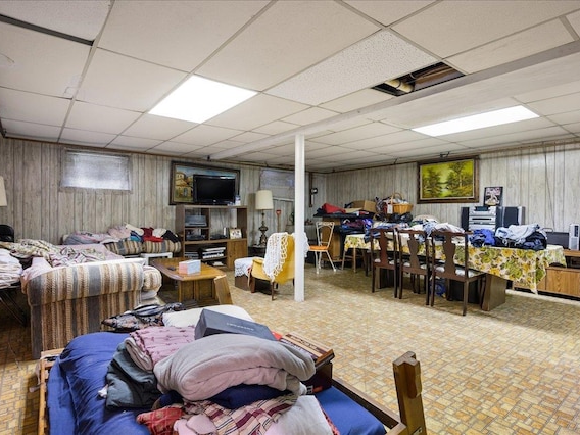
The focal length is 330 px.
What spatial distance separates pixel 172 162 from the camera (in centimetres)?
636

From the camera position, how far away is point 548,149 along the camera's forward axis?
514cm

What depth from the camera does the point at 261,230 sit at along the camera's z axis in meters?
7.41

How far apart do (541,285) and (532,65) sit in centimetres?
365

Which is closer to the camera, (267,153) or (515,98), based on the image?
(515,98)

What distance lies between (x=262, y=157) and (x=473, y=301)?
436 centimetres

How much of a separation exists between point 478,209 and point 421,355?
3857 millimetres

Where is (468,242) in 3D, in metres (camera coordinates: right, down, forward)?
(2.16, 0.30, 4.08)

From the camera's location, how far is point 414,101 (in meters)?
3.18

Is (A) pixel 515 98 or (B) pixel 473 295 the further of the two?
(B) pixel 473 295

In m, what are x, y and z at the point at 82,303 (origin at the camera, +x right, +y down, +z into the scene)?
(-1.75, 0.73, 2.79)

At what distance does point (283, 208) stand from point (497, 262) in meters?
5.13

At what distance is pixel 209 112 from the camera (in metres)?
3.61

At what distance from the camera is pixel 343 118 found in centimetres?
374

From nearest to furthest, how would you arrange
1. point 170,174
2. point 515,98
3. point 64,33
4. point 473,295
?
point 64,33, point 515,98, point 473,295, point 170,174

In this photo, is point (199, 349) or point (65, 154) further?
point (65, 154)

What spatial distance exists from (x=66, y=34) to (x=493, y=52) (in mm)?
2697

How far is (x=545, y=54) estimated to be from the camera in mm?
2246

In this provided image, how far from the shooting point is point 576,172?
4898mm

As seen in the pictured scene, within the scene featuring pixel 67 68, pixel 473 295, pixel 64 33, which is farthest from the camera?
pixel 473 295

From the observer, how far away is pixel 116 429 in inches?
42.7

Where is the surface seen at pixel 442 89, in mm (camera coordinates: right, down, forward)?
(1302, -1095, 2872)

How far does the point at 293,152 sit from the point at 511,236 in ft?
11.8
